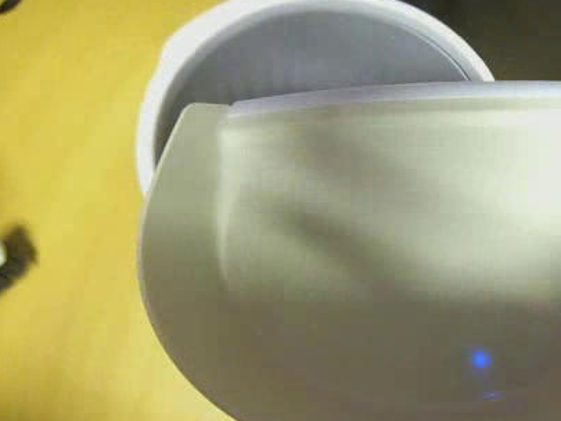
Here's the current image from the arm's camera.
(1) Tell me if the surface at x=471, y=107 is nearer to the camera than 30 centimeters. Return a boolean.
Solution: True
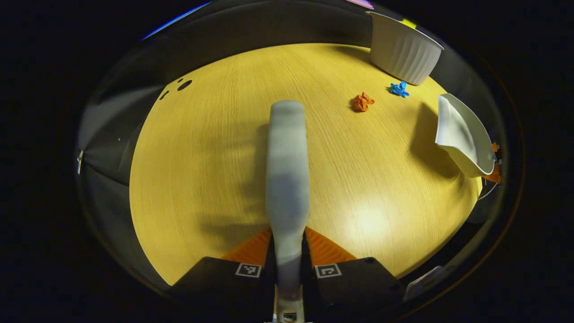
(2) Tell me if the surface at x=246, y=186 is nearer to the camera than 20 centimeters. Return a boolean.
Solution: True
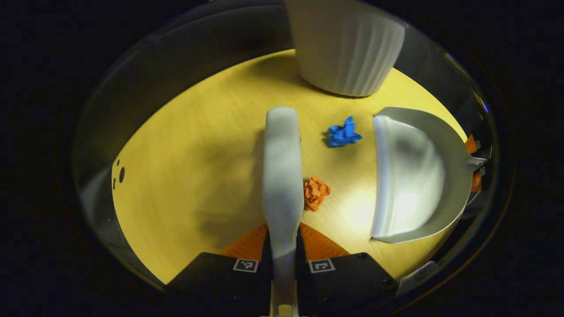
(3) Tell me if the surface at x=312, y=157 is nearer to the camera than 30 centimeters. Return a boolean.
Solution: True
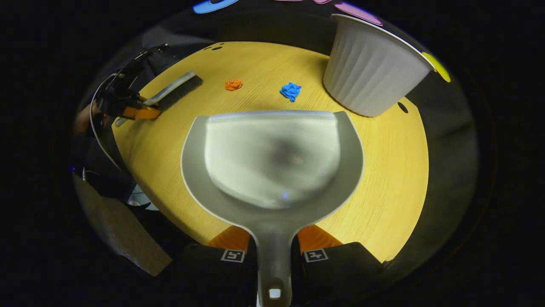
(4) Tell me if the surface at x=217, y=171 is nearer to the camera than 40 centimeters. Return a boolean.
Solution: True
